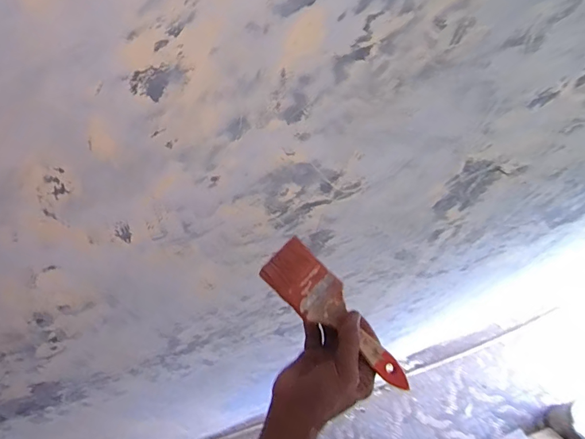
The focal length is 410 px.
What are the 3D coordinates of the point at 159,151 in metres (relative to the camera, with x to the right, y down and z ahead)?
(-0.141, -0.072, 0.428)

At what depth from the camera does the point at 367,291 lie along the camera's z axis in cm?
113.8

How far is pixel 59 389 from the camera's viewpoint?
86.4cm

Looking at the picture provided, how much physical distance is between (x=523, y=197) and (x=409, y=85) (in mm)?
664

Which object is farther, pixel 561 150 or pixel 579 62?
pixel 561 150

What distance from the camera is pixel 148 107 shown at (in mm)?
378

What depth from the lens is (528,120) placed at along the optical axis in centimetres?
69.8

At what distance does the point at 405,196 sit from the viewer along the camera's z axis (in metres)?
0.751

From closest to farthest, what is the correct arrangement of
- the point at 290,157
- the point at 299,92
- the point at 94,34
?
the point at 94,34 < the point at 299,92 < the point at 290,157

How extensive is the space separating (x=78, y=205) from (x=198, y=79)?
0.197 m

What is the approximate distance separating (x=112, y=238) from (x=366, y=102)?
1.170 ft

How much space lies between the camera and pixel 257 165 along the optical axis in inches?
20.26

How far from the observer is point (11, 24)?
0.275 m

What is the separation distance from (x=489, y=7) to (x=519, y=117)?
0.895 feet

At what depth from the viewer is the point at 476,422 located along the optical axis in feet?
8.152

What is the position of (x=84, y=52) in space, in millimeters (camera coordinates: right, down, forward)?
(-164, -132, 314)

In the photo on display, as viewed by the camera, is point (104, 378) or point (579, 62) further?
point (104, 378)

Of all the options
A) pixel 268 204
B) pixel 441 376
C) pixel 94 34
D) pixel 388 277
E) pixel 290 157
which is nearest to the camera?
pixel 94 34

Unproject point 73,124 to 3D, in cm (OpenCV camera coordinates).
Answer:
(-19.8, -8.6, 35.9)

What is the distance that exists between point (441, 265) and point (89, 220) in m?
1.018

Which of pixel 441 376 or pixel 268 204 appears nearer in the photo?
pixel 268 204

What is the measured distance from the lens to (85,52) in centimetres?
31.3

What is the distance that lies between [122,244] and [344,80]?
34.2 centimetres
